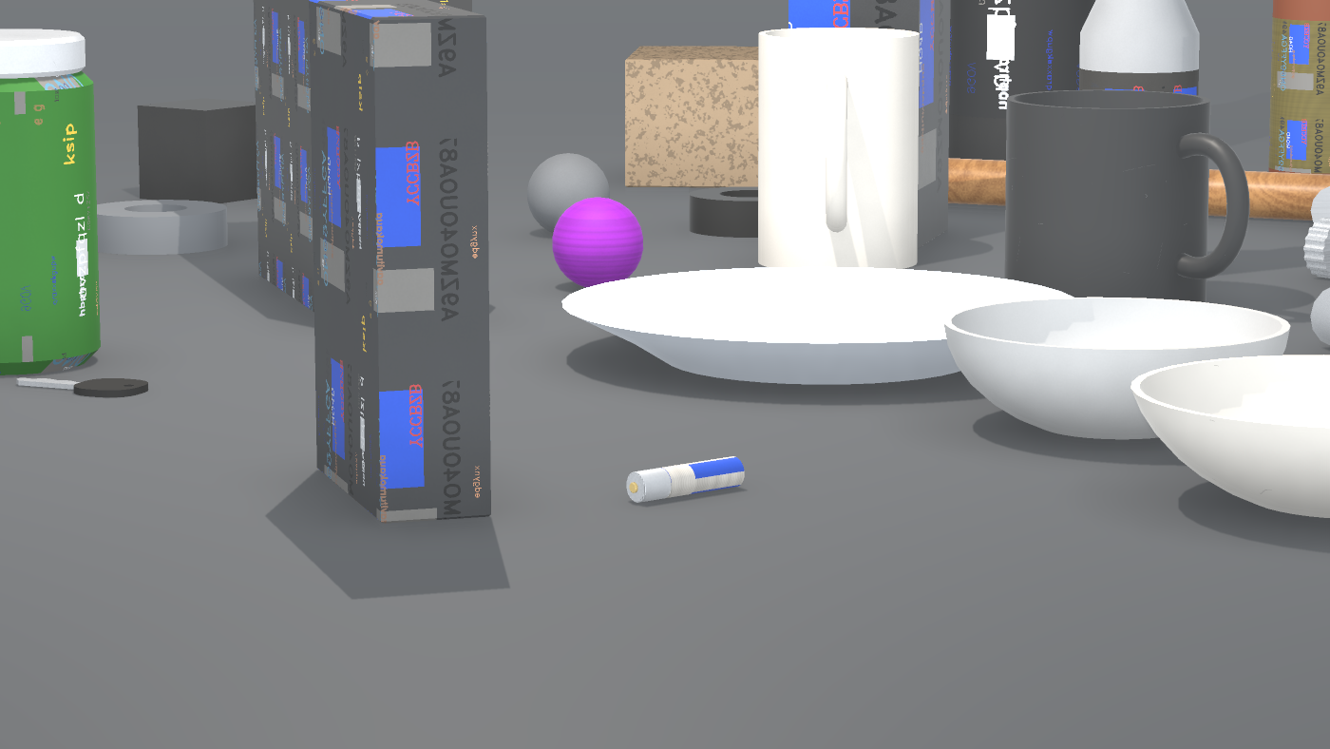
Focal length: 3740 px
How far away from the viewer does the bowl at pixel (1095, 375) sit (m)? Answer: 1.33
How far from the camera would you say the box at pixel (692, 117) is (m)? Answer: 2.14
How far is the key at pixel (92, 386) located from the bowl at pixel (1095, 375) (m)? Answer: 0.40
how far away is the key at pixel (92, 386) from the camera in this shot
(in m) Answer: 1.47
Could you estimate how much farther the surface at (541, 243) is from the camera than the surface at (46, 292) (m)? Answer: 0.40
